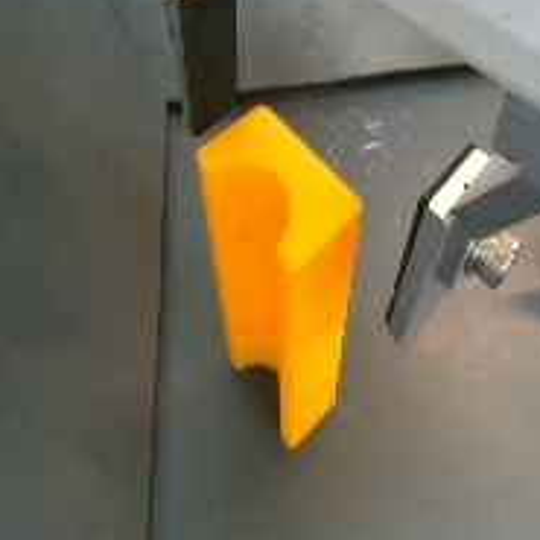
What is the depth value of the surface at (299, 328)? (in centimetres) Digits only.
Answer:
14.4
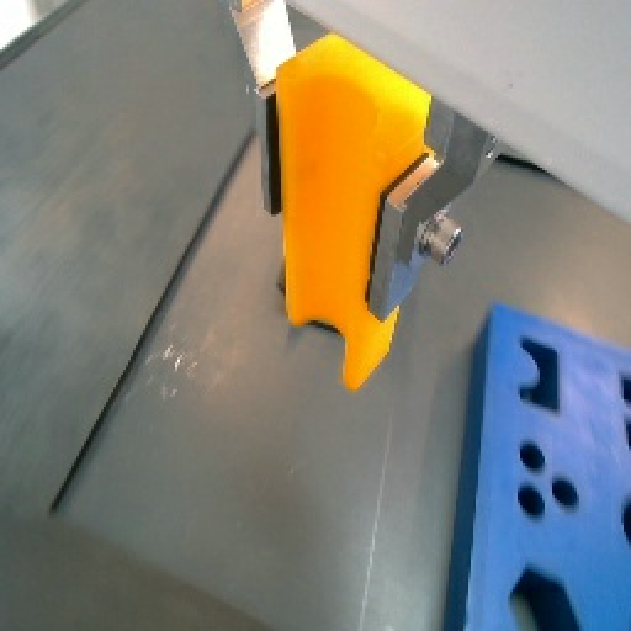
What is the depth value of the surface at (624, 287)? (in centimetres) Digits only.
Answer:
43.3
